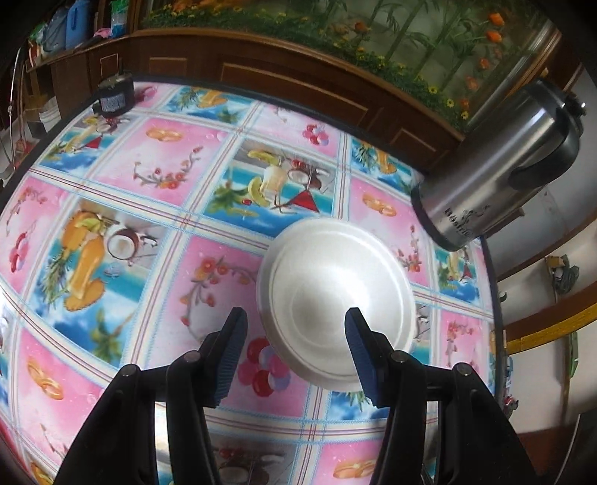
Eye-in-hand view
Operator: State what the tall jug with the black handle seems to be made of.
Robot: Shiny metal, with black plastic parts
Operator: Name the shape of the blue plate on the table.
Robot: The plate is white, and round.
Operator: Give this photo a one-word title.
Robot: Tabletop
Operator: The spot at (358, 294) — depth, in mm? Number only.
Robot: 188
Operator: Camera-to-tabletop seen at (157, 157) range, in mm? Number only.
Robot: 206
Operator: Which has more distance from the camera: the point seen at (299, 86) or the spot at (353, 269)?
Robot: point seen at (299, 86)
